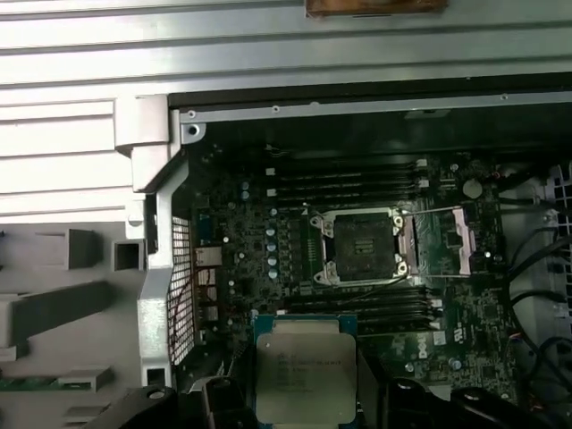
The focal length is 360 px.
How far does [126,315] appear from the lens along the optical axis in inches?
14.15

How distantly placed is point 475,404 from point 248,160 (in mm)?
284

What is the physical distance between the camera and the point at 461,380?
0.345 m

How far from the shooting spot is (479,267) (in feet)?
1.159

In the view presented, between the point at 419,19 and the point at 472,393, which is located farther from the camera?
the point at 419,19

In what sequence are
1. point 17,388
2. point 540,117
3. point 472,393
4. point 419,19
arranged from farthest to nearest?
1. point 419,19
2. point 17,388
3. point 540,117
4. point 472,393

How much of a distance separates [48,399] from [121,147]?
30.0cm

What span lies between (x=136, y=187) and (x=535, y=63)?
431 millimetres

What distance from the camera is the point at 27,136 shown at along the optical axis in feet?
1.238

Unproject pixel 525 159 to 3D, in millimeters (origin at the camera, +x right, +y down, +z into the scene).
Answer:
(260, -65, 378)

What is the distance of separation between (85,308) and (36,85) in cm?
25.1

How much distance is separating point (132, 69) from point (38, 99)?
0.350 feet

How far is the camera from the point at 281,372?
15.0 centimetres

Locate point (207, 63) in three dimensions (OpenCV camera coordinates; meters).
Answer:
(-0.084, -0.171, 0.384)

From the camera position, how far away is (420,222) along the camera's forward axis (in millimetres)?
356

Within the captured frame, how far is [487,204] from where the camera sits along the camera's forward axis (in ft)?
1.177

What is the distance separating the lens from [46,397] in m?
0.352

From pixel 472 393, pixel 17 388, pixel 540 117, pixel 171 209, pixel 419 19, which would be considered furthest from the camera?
pixel 419 19

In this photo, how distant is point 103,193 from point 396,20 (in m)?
0.371

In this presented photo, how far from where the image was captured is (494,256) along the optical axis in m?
0.354

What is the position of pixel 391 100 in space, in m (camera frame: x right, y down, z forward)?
(0.064, -0.071, 0.210)

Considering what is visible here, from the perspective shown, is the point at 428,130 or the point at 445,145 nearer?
the point at 428,130

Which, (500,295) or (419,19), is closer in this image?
(500,295)
